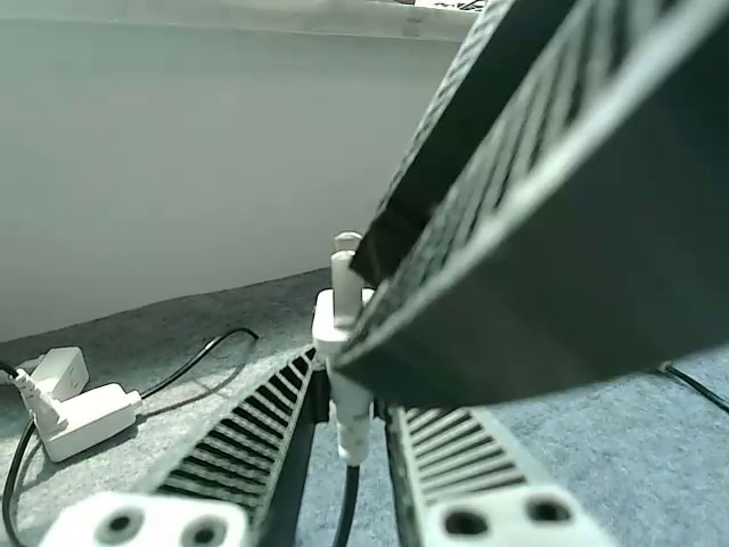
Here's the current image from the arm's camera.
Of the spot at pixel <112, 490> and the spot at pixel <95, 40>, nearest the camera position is the spot at pixel <112, 490>.
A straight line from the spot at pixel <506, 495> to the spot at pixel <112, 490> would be 0.267 m long.
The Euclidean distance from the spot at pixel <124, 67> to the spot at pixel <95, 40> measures 0.026 m.
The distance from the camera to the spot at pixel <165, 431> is 0.319 m.
